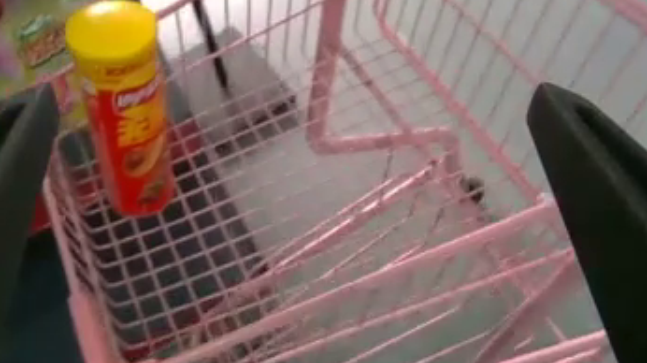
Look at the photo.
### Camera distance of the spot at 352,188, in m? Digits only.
1.263

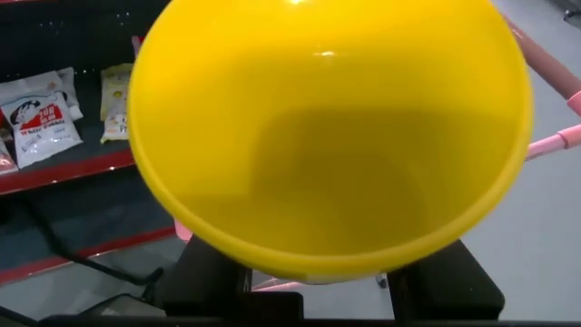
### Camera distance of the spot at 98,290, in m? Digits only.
0.988

